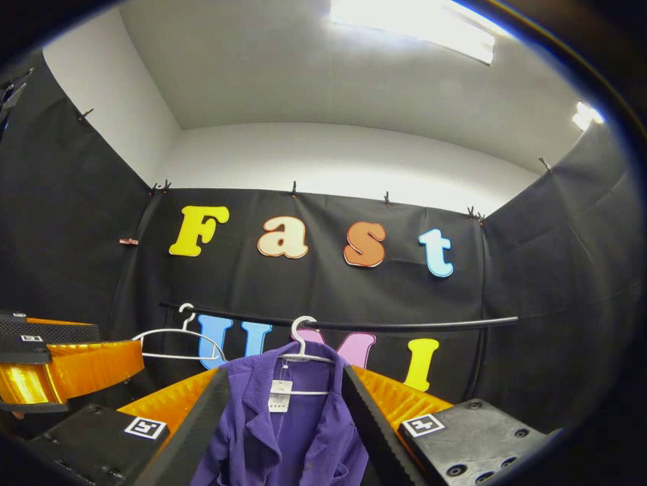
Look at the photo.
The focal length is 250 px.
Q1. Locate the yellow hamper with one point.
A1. I can't answer that: there isn't a yellow hamper in the photo.

Q2. Report the depth value at the point at (211, 280). A rough figure will do. Tell me briefly.
A2. 96 cm, roughly.

Q3. camera to the point at (362, 199) distance pls
A rough figure will do. Tell me briefly.
A3. Around 127 cm.

Q4. Give the pixel coordinates of a purple jacket.
A4. (286, 433)

